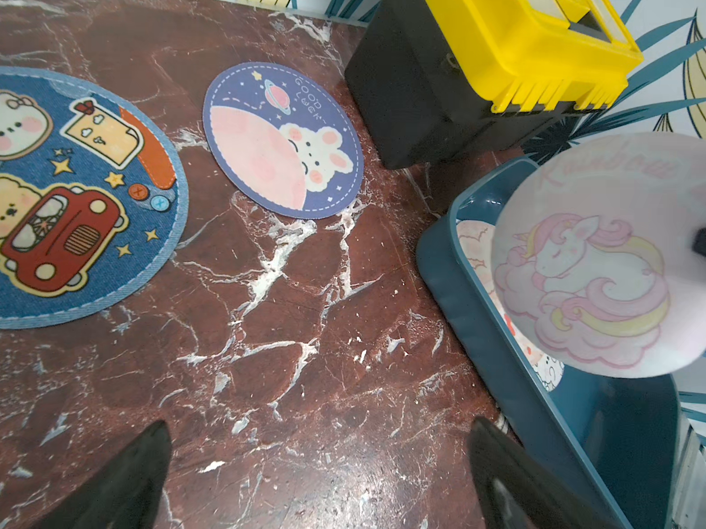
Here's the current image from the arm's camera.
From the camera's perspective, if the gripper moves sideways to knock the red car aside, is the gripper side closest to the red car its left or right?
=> left
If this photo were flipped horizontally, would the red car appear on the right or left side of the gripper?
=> right
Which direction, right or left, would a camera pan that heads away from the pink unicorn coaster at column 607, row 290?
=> left
